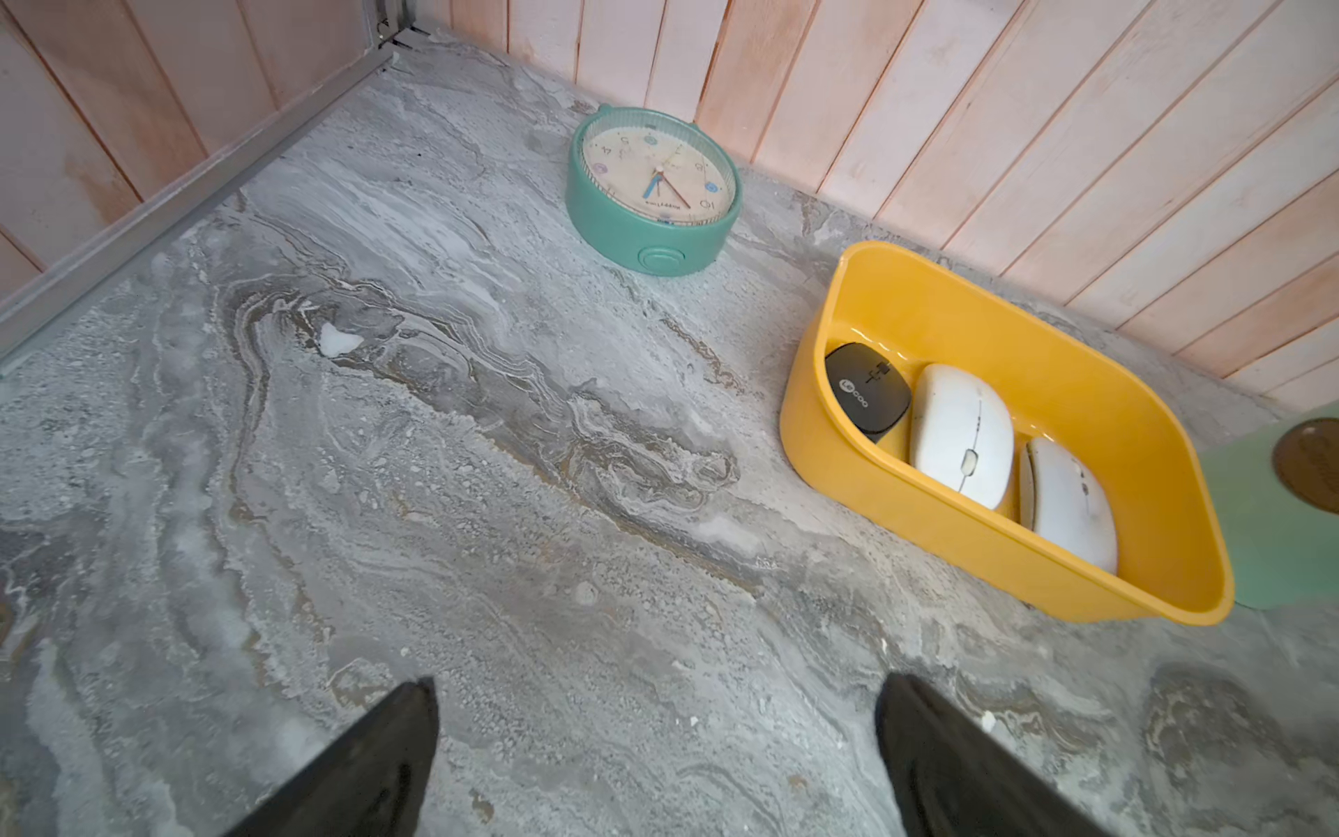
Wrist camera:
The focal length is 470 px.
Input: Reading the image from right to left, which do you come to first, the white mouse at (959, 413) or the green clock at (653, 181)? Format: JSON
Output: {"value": "the white mouse"}
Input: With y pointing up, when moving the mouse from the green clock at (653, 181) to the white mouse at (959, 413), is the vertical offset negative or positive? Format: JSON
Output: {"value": "negative"}
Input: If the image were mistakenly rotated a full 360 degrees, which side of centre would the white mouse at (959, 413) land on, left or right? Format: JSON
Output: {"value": "right"}
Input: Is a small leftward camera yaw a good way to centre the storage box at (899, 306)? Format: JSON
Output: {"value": "no"}
